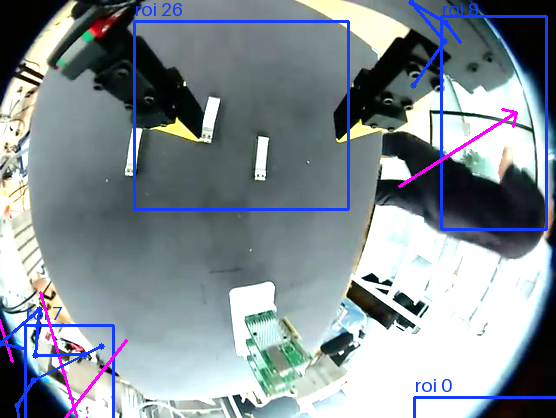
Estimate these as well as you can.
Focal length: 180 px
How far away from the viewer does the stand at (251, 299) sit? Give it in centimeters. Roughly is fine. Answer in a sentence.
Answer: The camera is separated from the stand at (251, 299) by 29 cm.
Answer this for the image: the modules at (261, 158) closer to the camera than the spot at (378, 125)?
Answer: No.
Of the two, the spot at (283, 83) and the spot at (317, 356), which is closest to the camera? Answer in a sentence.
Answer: Of the spot at (317, 356) and the spot at (283, 83), the one nearer the lens is the spot at (283, 83).
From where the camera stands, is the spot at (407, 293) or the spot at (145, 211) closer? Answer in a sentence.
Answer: Of the two, the spot at (407, 293) and the spot at (145, 211), the one nearest the camera is the spot at (145, 211).
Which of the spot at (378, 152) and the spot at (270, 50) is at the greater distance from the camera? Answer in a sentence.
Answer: From the camera's viewpoint, the farther of the spot at (378, 152) and the spot at (270, 50) is the spot at (378, 152).
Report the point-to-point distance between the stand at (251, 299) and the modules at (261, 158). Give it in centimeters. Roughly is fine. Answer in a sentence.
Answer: The real-world distance between the stand at (251, 299) and the modules at (261, 158) is approximately 24 cm.
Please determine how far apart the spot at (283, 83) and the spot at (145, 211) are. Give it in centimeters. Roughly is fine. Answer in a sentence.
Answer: The real-world distance between the spot at (283, 83) and the spot at (145, 211) is approximately 25 cm.
